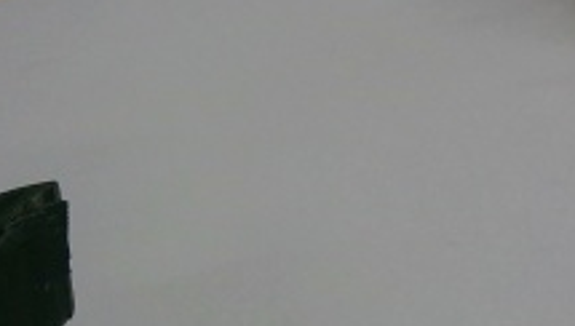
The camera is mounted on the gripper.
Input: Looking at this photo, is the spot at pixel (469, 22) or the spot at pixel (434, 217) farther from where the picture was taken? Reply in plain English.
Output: Probably the spot at pixel (469, 22).
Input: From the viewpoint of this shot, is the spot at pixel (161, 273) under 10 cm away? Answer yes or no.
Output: No
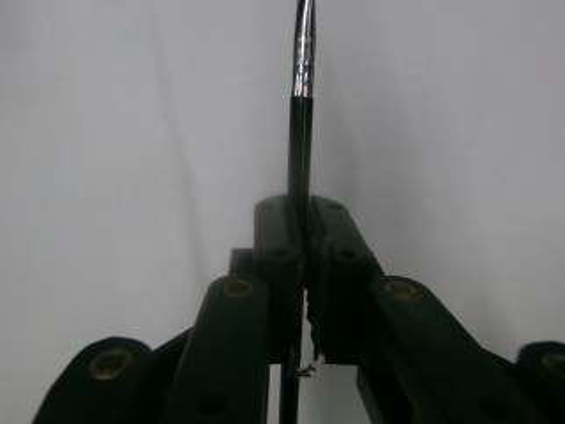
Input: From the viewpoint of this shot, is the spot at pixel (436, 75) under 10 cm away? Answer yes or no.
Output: No
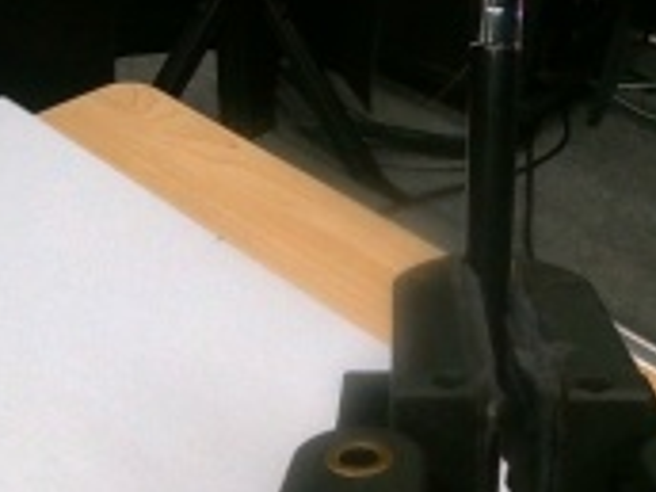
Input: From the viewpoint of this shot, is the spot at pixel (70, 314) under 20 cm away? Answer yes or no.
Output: No
